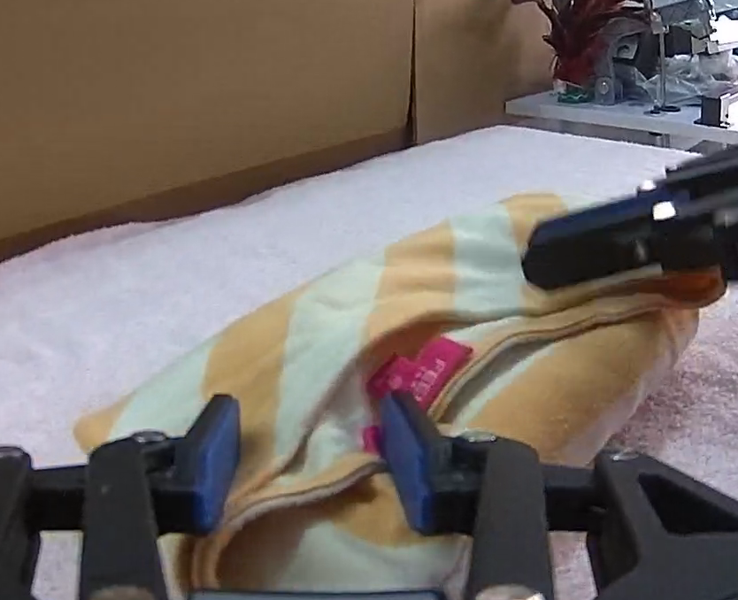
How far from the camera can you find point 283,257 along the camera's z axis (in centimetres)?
38.1

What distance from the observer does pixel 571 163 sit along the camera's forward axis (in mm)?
517

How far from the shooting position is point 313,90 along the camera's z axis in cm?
53.9

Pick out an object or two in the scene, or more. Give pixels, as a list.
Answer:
- folded orange-and-cream striped garment (388, 318)

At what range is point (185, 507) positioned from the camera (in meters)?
0.099

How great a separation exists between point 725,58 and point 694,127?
16.9 centimetres

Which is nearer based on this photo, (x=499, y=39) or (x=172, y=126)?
(x=172, y=126)

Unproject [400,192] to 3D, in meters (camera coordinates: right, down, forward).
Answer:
(0.023, -0.078, 0.477)

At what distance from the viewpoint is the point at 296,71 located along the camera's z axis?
20.43 inches

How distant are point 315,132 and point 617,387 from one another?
44.1cm

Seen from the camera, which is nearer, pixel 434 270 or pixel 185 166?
pixel 434 270

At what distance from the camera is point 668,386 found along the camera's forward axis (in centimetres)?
22.8

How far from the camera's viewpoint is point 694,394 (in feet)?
0.727

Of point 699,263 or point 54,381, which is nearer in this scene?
point 699,263

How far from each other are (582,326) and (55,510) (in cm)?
13.9

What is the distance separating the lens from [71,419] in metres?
0.240

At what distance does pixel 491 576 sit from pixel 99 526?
0.152 ft

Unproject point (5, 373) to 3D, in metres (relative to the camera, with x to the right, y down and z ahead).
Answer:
(-0.169, 0.037, 0.274)
